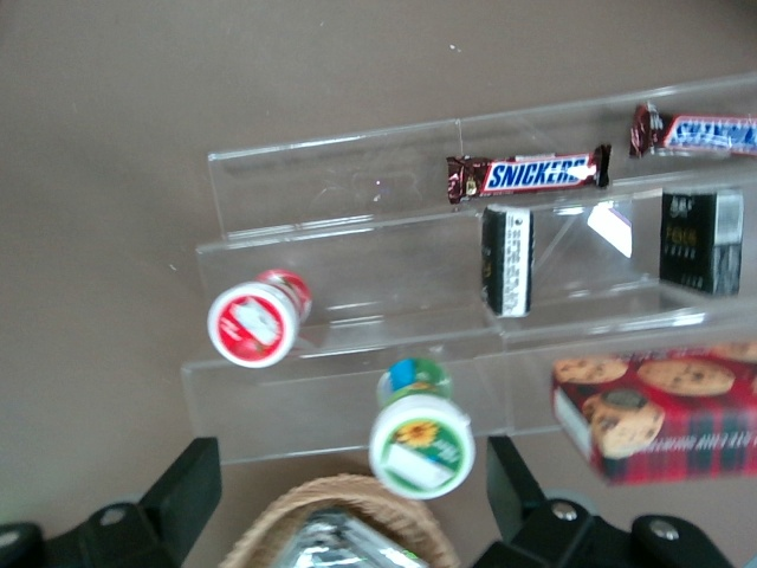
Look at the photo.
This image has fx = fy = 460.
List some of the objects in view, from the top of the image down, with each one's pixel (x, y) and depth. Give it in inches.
- Snickers candy bar: [652, 131]; 15.5 in
- Snickers candy bar: [468, 176]; 15.9 in
- black small box: [700, 231]; 12.4 in
- black small box: [506, 237]; 12.3 in
- clear acrylic display shelf: [390, 269]; 17.9 in
- white red-label container: [256, 323]; 11.6 in
- red cookie box: [683, 413]; 9.3 in
- white green-label container: [422, 444]; 9.6 in
- wicker basket: [411, 524]; 19.1 in

